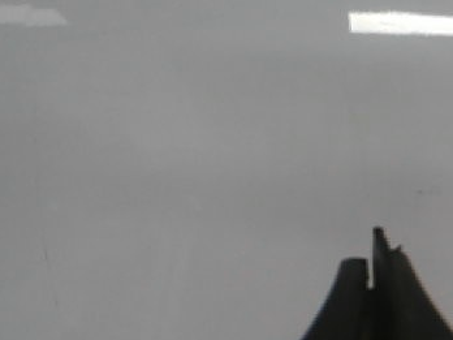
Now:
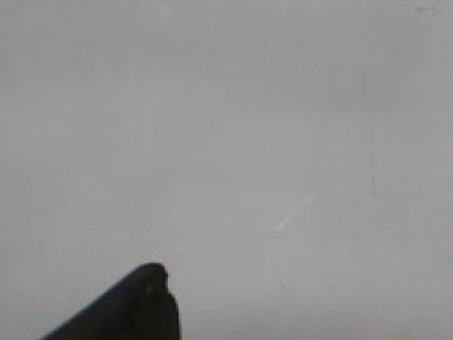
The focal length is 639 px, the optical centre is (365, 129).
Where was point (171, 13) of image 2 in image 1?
[217, 200]
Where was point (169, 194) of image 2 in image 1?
out of view
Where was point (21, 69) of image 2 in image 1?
[89, 250]
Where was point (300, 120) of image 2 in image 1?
[320, 289]
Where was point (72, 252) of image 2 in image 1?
out of view
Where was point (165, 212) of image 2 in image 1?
out of view
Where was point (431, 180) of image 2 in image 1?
out of view
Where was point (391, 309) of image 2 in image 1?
out of view
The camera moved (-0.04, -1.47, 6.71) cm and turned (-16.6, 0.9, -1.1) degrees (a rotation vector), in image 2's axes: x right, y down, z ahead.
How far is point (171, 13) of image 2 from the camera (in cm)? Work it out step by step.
Match in image 1: (217, 200)
Lens distortion: small
Without the rotation = (217, 200) rotated by (16.6, -0.9, 1.1) degrees = (205, 10)
Disparity in x = 205 - 171 = 34 px
Pixels from centre = 205 - 365 = -160 px
Depth = (focal length * move right - pixels from centre * move ahead) / disparity = (639 * (-0.04) - (-160) * 6.71) / 34 = (-25.56 - (-1073.6)) / 34 = 1048.04 / 34 = 30.8 cm
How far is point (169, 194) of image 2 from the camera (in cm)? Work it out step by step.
Match in image 1: out of view, so can't triangulate
Depth by eye ≈ 35.5 cm
